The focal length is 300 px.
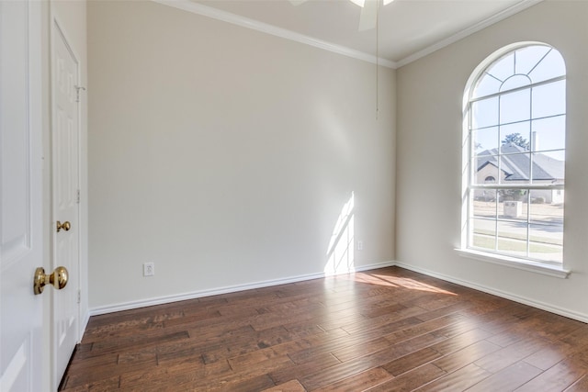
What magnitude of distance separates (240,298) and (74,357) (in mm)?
1398

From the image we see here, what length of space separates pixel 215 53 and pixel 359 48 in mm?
1874

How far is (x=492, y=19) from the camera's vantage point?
312 centimetres

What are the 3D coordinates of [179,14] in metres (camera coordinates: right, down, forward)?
(-1.11, -1.76, 2.91)

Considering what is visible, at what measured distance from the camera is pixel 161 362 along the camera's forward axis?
1978 mm

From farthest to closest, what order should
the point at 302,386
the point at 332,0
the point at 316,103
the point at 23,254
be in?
the point at 316,103
the point at 332,0
the point at 302,386
the point at 23,254

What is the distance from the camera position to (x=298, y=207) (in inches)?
141

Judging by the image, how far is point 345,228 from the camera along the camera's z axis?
3977 mm

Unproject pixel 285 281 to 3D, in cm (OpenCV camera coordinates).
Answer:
(-10, 101, 353)

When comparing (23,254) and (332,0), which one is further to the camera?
(332,0)

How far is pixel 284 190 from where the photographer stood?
3.50 metres

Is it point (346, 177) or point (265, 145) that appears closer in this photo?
point (265, 145)

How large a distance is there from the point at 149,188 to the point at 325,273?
90.0 inches

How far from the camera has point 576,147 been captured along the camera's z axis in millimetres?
2578

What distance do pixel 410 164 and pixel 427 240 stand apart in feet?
3.43

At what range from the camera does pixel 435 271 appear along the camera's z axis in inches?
151

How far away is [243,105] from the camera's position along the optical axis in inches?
127

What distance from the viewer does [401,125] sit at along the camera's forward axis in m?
4.28

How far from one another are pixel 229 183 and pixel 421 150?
256cm

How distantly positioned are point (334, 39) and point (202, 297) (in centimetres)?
331

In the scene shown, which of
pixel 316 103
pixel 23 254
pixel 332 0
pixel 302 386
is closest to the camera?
pixel 23 254

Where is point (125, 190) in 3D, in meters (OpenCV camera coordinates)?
(-1.53, -0.05, 2.72)
